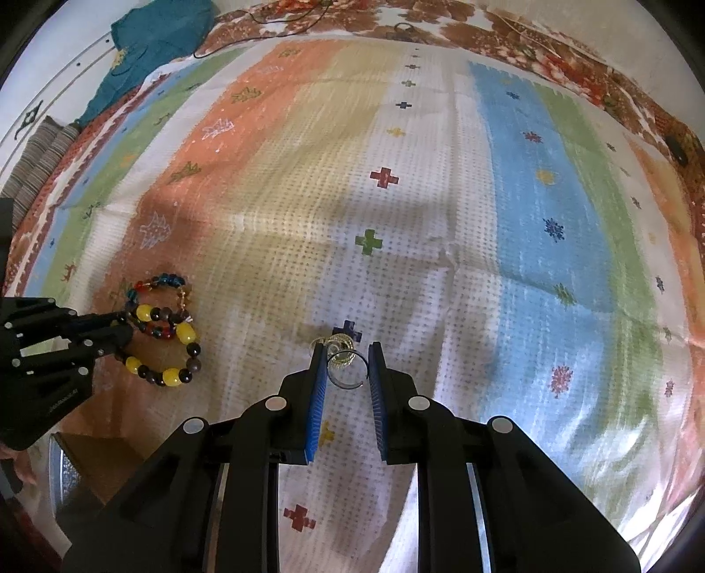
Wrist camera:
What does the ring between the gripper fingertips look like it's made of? It looks like it's made of shiny metal.
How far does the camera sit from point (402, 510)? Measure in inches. 4.3 inches
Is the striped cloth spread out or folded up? Spread out, with some wrinkles
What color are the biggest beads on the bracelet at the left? The biggest beads are yellow.
